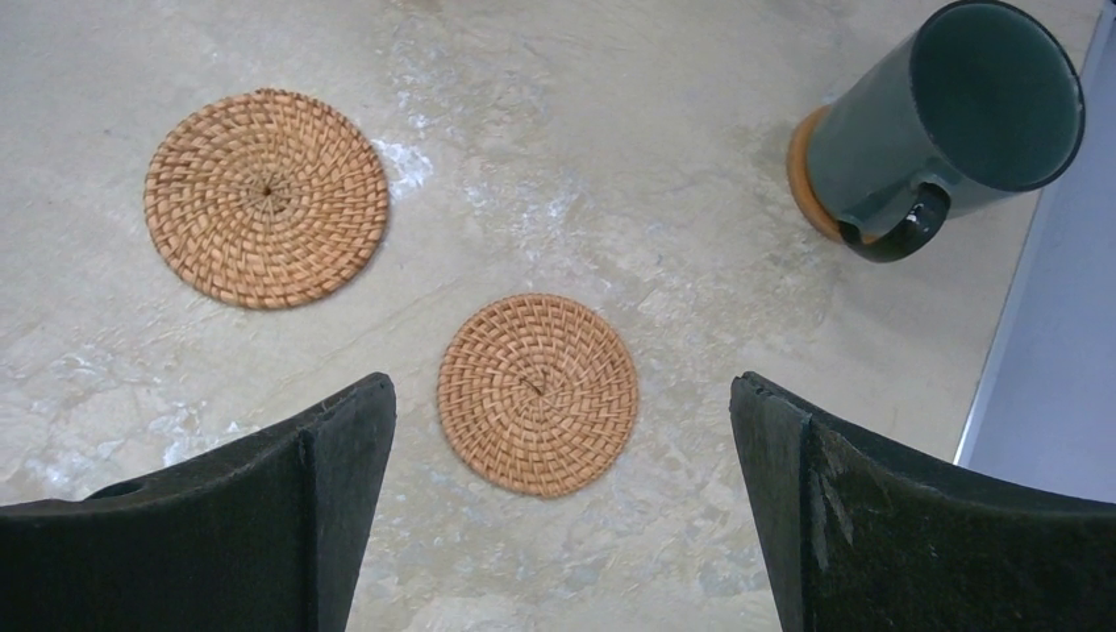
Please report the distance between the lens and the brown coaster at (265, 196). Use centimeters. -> Depth: 27 cm.
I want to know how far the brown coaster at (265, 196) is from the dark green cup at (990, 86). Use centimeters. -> It's about 36 cm.
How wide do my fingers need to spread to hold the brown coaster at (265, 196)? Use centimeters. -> Something like 11 cm.
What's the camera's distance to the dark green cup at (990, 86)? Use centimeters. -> 28 cm or so.
